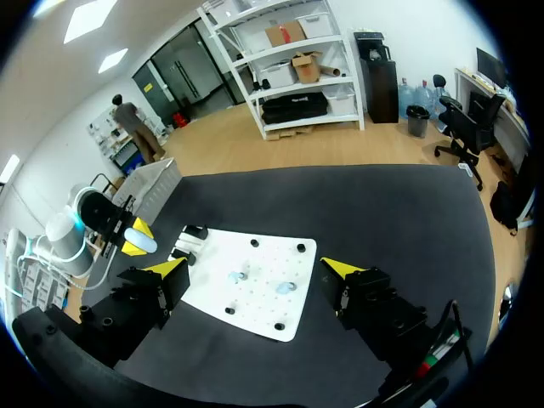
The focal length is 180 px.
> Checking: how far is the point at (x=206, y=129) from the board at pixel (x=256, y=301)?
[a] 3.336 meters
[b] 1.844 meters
a
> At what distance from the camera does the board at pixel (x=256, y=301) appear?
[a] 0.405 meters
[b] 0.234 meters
b
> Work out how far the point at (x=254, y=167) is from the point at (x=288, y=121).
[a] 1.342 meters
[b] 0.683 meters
b
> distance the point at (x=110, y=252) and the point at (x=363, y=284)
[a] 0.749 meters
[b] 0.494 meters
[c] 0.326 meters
a
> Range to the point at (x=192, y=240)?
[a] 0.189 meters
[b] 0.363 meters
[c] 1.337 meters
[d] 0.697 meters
b
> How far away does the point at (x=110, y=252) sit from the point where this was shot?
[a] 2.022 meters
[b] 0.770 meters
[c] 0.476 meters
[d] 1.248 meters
c
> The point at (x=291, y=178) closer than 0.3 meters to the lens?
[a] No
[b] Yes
a
